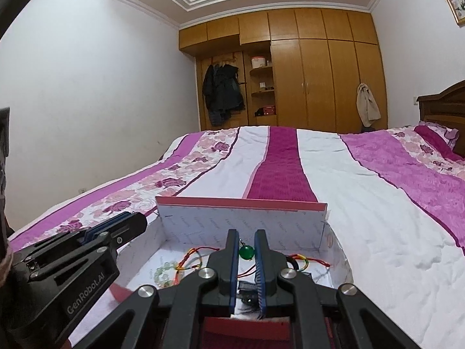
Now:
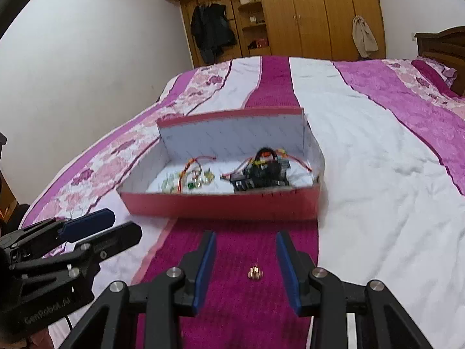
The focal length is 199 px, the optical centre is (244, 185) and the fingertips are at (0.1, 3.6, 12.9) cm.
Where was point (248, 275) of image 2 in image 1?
out of view
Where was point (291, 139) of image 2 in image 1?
[308, 235]
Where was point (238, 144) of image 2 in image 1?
[247, 237]
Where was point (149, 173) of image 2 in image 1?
[140, 254]
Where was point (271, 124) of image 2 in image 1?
[288, 219]
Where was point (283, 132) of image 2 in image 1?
[300, 228]
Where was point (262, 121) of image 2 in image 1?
[278, 215]
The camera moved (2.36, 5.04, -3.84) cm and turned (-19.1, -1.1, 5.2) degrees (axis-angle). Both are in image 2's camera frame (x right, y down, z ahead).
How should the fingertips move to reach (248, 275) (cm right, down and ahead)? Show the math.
Match in image 1: out of view, so can't triangulate
Estimated depth ≈ 17.3 cm
Right of the camera ≈ 0.3 cm
Down from the camera ≈ 8.4 cm
From the fingertips = (right, down, depth) − fingertips = (0.3, 8.4, 17.3) − (0.1, 3.6, 12.9) = (0.2, 4.8, 4.4) cm
Between the fingers? no
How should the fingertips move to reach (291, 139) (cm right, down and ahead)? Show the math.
Match in image 1: (308, 235)
Lens distortion: too large to triangulate
Estimated depth ≈ 32.5 cm
Right of the camera ≈ 8.0 cm
Down from the camera ≈ -7.8 cm
From the fingertips = (right, down, depth) − fingertips = (8.0, -7.8, 32.5) − (0.1, 3.6, 12.9) = (7.9, -11.4, 19.6) cm
Between the fingers? no
